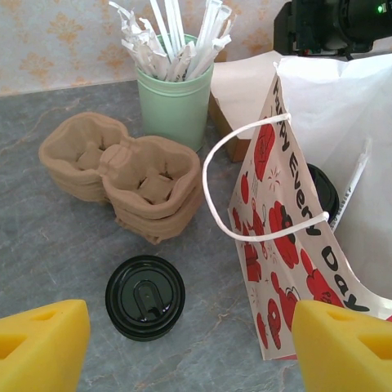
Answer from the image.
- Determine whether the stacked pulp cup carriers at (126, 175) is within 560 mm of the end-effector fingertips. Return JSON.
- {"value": true}
